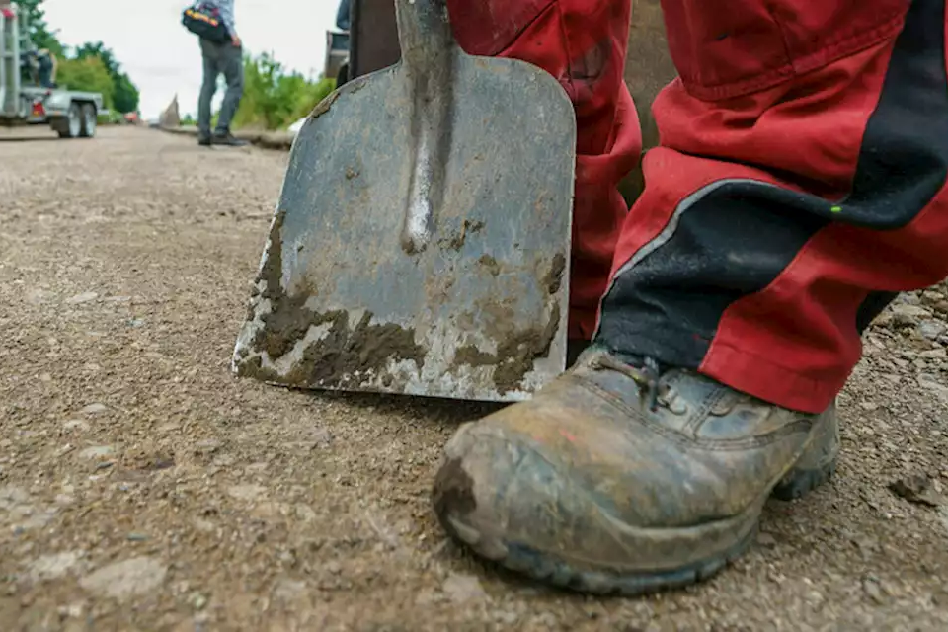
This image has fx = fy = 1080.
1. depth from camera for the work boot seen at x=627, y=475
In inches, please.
26.1 inches
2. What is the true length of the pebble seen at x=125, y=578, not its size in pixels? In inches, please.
2.0 inches
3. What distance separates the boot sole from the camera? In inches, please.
26.0 inches
